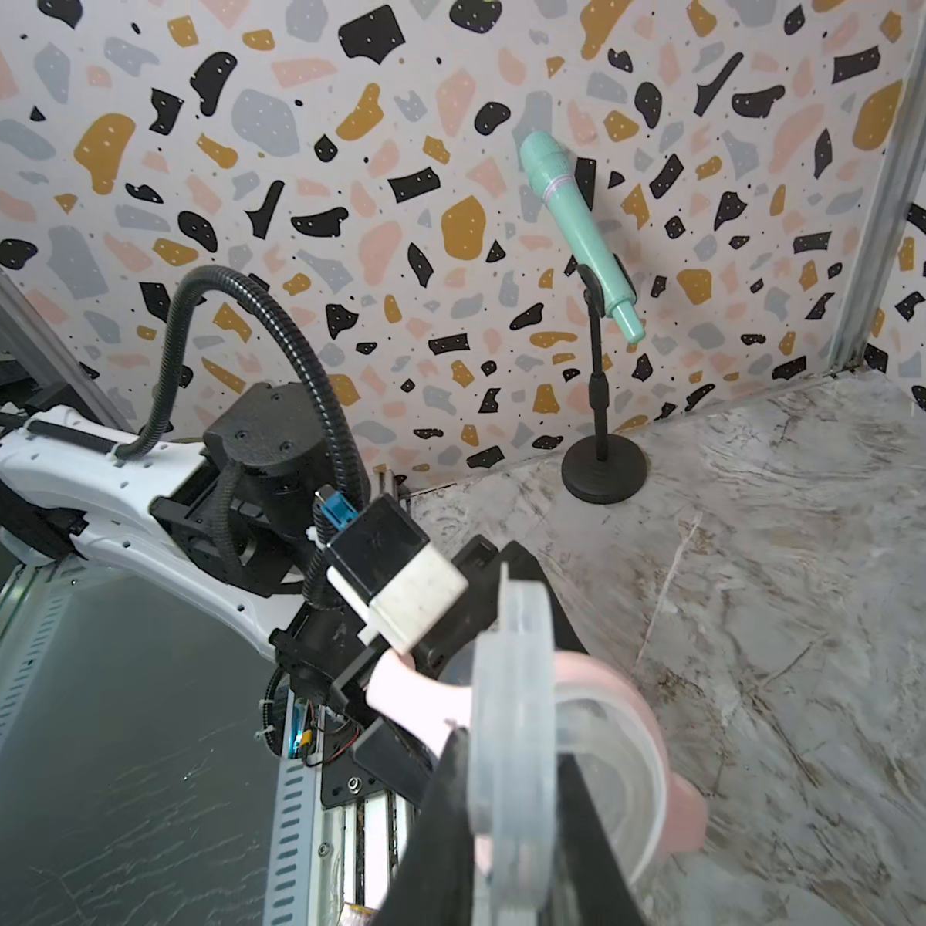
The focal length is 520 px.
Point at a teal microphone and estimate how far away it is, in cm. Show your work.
Pixel: (546, 162)
Opposite edges: (530, 133), (633, 343)
Size in pixels = sqrt((633 - 530)**2 + (343 - 133)**2) = 234 px
Real size ~ 23.4 cm
Depth = focal length * real size / size in pixels = 520 * 23.4 / 234 = 52.0 cm
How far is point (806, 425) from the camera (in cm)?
70.8
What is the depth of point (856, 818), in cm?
41.5
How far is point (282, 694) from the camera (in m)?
0.567
